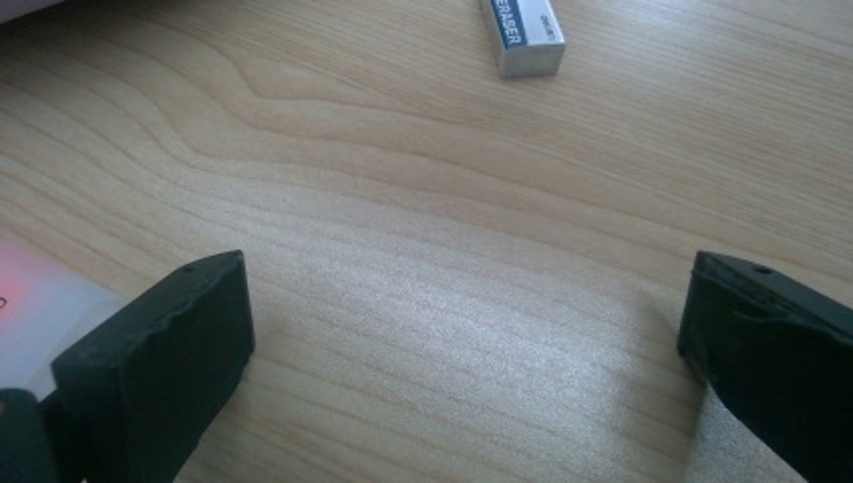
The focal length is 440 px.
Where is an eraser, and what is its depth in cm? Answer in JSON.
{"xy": [522, 25], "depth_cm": 12.7}
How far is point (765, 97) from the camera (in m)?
0.130
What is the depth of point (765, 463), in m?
0.088
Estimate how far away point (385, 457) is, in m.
0.087
